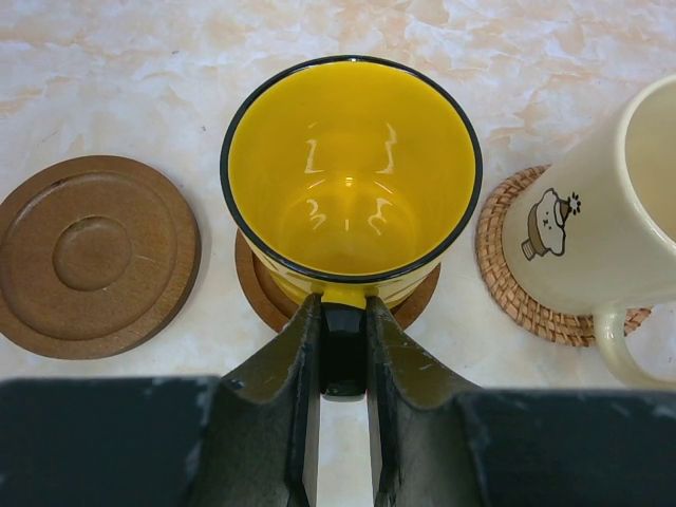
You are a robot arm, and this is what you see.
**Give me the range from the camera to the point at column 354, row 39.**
26.7 cm.

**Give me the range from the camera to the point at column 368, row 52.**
26.5 cm.

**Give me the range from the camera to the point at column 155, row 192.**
22.2 cm.

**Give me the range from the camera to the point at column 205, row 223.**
22.9 cm.

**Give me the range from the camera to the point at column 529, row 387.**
3.4 cm.

